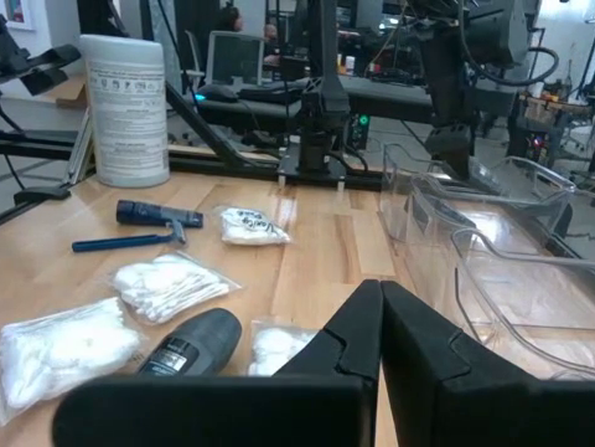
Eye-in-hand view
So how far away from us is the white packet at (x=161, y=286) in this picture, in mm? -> approx. 362 mm
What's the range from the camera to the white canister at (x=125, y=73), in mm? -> approx. 554 mm
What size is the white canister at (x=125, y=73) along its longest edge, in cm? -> approx. 20.9 cm
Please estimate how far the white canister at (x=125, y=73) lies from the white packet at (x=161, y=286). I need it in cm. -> approx. 35.6 cm
